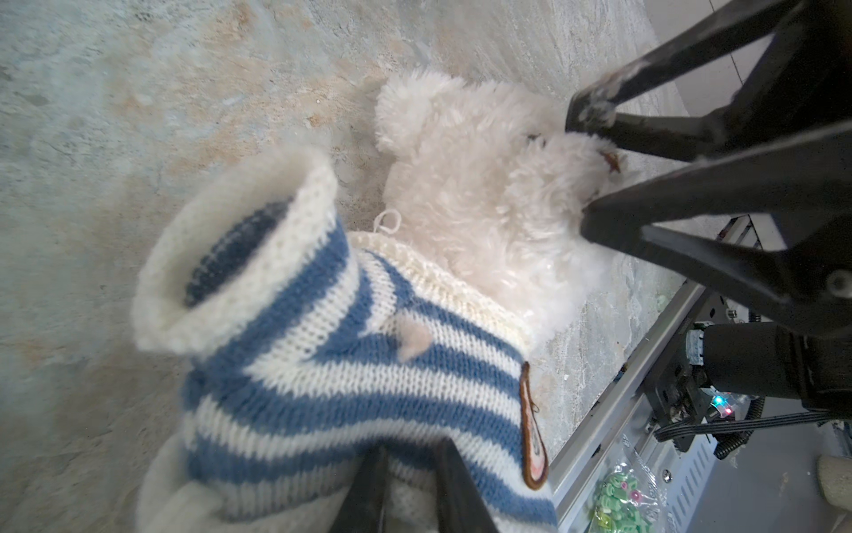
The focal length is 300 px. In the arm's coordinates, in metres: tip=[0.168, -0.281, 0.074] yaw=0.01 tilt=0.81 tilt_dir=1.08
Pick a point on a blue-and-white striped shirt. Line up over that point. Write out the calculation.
Blue-and-white striped shirt: at (345, 360)
Where the gripper would land: (408, 455)
Offset right in the image ≈ -0.027 m
Offset up in the image ≈ 0.028 m
Image right, in the arm's axes = (cos(yaw), sin(yaw)) = (cos(0.01), sin(0.01)) = (1.000, 0.010)
Image up, in the arm's axes = (-sin(yaw), cos(yaw)) = (-0.010, 1.000)
Move = offset right * image right + offset up * image up = -0.027 * (1.000, 0.010) + 0.028 * (-0.010, 1.000) = (-0.027, 0.028) m
Goal = tip + move = (0.168, -0.281) + (-0.027, 0.028) = (0.141, -0.253) m
Distance to move = sqrt((-0.027)^2 + 0.028^2) = 0.039 m
Lined up already (within 0.02 m)? 0.039 >= 0.02, so no
